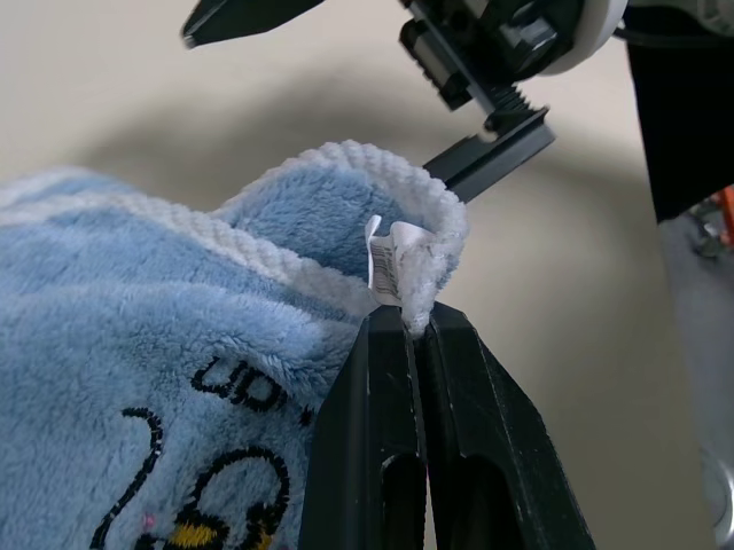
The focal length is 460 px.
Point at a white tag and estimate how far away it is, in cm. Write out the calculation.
Position in the image: (385, 251)
Edge pixels: (372, 290), (404, 223)
Span in the image = √((404 - 372)² + (290 - 223)²) = 74 px
Physical span ≈ 1.6 cm
Depth = focal length · physical span / span in the image = 460 · 1.6 / 74 = 9.9 cm
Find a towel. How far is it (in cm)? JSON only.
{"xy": [177, 338], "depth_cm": 9.5}
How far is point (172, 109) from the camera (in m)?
0.216
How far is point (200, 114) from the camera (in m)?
0.219
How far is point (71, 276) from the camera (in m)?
0.102
